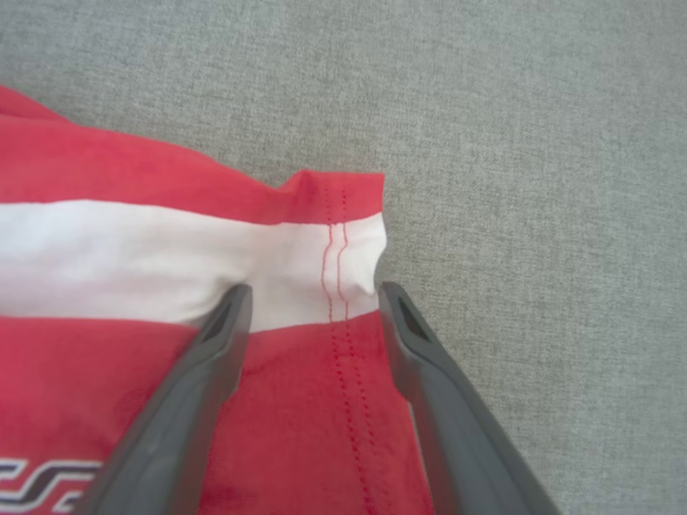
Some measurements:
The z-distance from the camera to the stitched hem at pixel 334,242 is 4.7 inches.
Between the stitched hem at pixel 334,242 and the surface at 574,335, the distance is 3.8 inches.
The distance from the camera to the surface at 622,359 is 5.2 inches.
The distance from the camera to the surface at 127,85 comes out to 4.8 inches.
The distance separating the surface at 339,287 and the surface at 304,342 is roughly 0.9 inches.
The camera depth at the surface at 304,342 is 4.5 inches.
